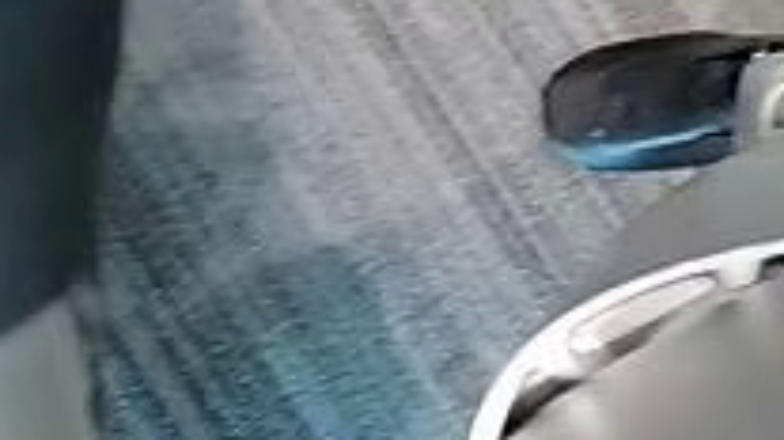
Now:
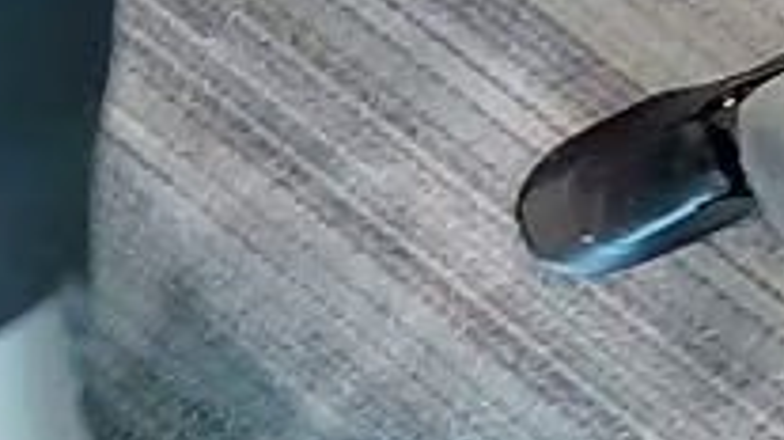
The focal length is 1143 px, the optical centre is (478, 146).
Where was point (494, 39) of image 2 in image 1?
out of view
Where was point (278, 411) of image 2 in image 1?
[274, 201]
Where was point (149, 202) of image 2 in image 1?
out of view
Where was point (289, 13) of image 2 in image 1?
out of view
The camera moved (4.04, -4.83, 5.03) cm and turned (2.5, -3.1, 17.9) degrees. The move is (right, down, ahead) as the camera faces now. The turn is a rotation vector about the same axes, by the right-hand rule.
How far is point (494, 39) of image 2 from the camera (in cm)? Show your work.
Same point in image 1: out of view, so can't triangulate
Depth ≈ 55.3 cm
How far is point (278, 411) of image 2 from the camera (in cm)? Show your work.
Same point in image 1: (274, 201)
Lens distortion: small
With the camera's turn undone = (274, 201) rotated by (-2.5, 3.1, -17.9) degrees = (370, 300)
Shift in y = 300 - 411 = -111 px
Pixels from centre = 300 - 146 = 154 px
Depth = (focal length × move down - pixels from centre × move ahead) / shift = (1143 × (-4.83) - 154 × 5.03) / (-111) = (-5520.69 - 774.62) / (-111) = -6295.31 / (-111) = 56.7 cm
